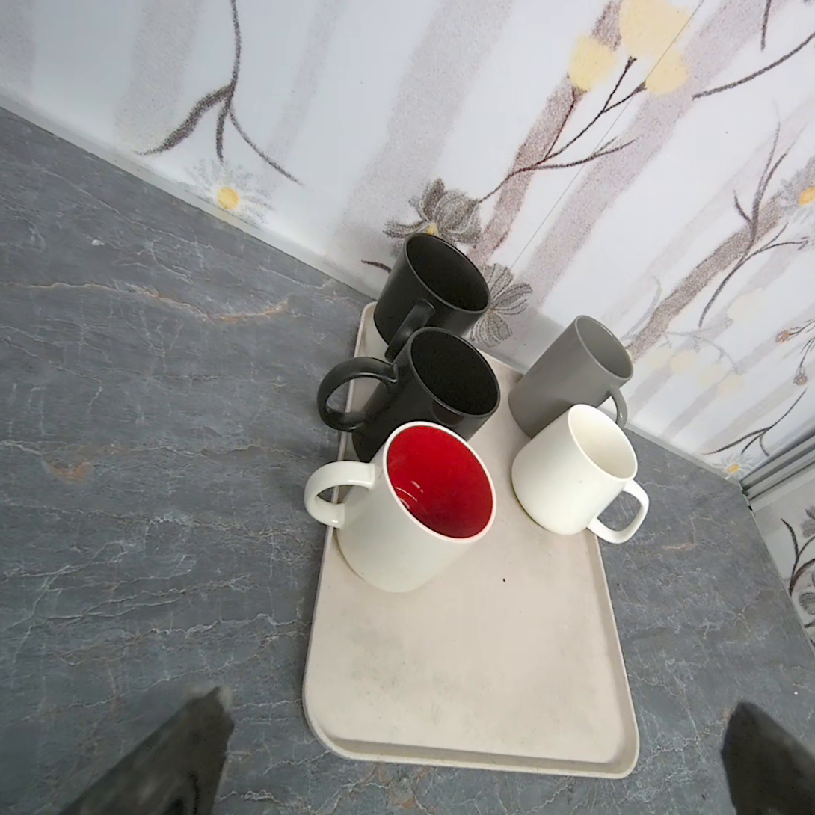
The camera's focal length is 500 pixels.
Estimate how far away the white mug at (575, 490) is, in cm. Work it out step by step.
True size ≈ 11.1 cm
Edge pixels: (536, 521), (632, 448)
Size in the image = √((632 − 536)² + (521 − 448)²) = 121 px
Depth = focal length × true size ÷ size in the image = 500 × 11.1 ÷ 121 = 45.9 cm
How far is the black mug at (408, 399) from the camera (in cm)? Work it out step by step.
True size ≈ 12.5 cm
Edge pixels: (339, 430), (488, 364)
Size in the image = √((488 − 339)² + (430 − 364)²) = 163 px
Depth = focal length × true size ÷ size in the image = 500 × 12.5 ÷ 163 = 38.3 cm
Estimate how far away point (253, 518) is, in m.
0.325
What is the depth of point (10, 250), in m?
0.326
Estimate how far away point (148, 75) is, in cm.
41.7
